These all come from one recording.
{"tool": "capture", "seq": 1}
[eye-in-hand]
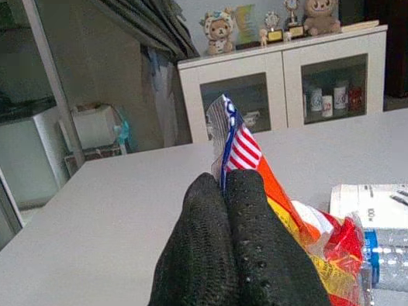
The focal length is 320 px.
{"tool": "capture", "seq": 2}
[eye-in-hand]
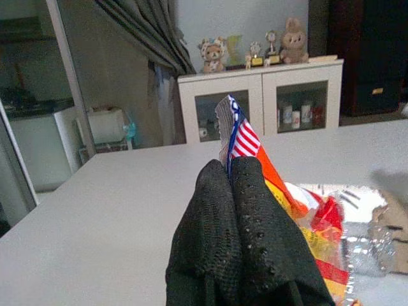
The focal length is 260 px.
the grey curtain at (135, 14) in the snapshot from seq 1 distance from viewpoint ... 1.254 m.
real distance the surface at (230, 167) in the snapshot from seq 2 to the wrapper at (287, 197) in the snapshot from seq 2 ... 0.043 m.
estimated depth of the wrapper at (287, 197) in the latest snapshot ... 0.118 m.
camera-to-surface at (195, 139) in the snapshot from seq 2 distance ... 1.124 m.
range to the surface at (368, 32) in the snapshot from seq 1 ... 1.062 m.
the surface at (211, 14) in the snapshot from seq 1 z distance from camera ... 1.219 m.
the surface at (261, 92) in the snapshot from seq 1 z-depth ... 1.106 m.
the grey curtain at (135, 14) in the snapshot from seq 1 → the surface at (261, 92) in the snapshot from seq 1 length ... 0.598 m.
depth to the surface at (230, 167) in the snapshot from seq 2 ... 0.089 m.
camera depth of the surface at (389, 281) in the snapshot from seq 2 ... 0.253 m.
